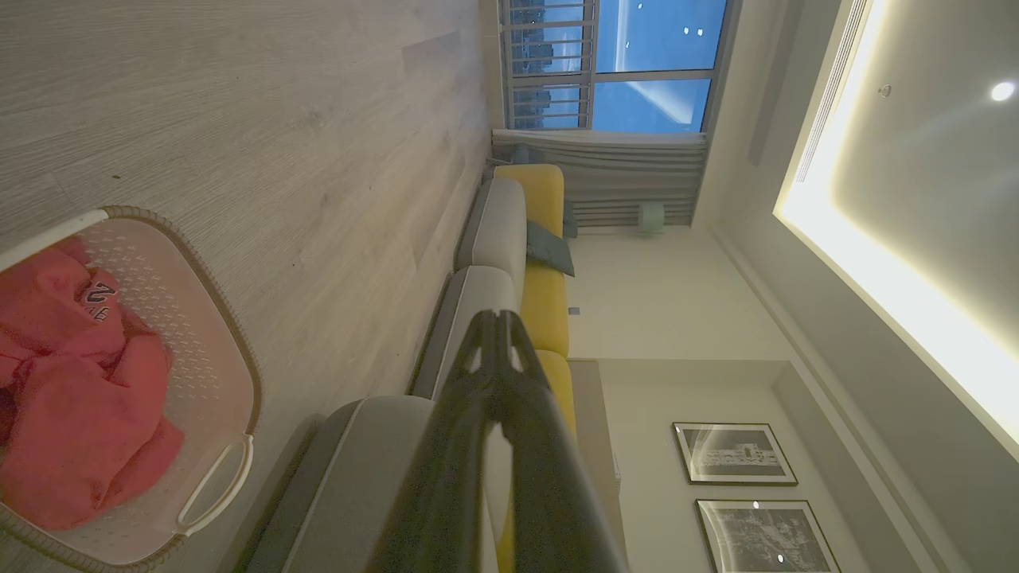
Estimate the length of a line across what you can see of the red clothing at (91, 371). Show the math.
True span ≈ 22.3 cm
Edges: (91, 270), (91, 519)
Span in the image = 519 − 270 = 249 px
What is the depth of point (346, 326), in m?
1.004
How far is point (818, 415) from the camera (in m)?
2.481
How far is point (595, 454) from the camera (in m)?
2.189
